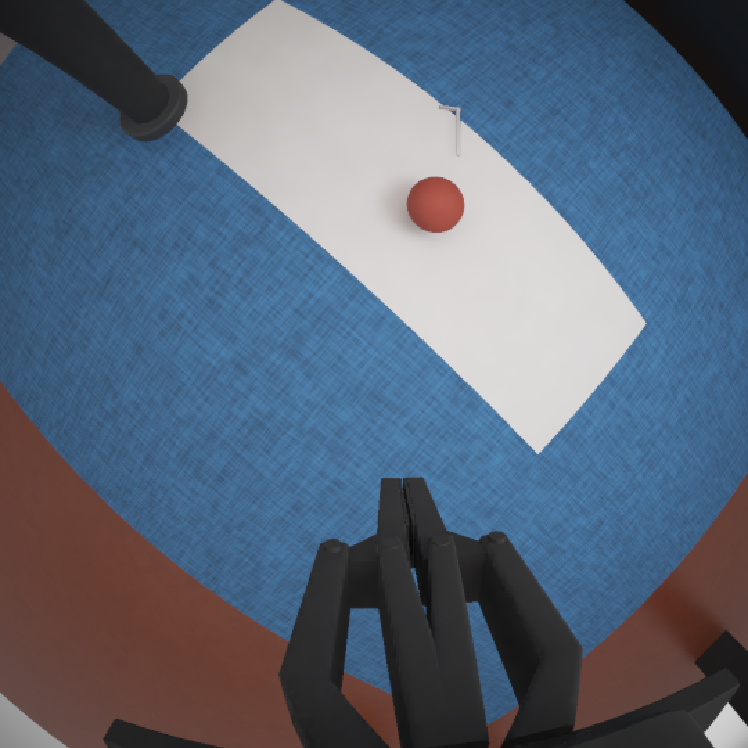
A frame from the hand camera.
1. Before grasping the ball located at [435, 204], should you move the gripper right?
yes
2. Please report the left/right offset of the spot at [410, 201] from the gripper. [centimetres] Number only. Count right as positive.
2.5
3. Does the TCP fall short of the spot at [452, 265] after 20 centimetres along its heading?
yes
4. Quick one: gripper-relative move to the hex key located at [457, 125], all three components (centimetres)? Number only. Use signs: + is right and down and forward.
[8.3, -28.4, 26.7]
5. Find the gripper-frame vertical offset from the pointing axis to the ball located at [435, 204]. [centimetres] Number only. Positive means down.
-17.2
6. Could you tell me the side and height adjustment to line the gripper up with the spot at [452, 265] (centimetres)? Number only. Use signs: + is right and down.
[7.2, -12.3]
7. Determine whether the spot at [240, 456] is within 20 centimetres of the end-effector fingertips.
no
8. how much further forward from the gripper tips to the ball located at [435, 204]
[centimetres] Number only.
21.7
